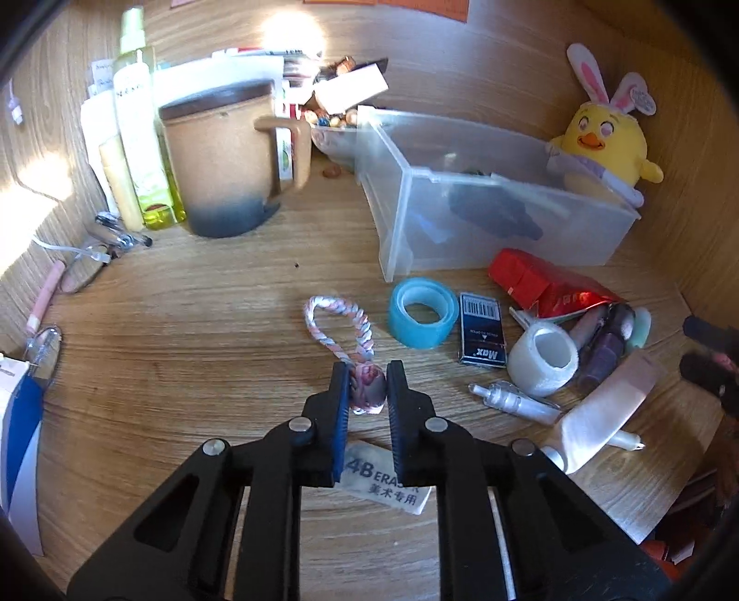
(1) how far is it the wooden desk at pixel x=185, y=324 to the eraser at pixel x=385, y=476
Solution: 142 millimetres
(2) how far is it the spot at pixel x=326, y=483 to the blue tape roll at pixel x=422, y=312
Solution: 121 millimetres
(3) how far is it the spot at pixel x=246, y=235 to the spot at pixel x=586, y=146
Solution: 445 millimetres
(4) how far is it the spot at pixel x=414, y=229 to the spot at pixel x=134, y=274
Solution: 217 millimetres
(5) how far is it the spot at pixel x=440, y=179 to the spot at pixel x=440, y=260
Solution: 65 millimetres
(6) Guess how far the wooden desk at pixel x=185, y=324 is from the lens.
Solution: 149 millimetres
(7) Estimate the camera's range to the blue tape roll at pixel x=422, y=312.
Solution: 169 millimetres
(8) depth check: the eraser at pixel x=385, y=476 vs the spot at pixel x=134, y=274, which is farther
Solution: the spot at pixel x=134, y=274
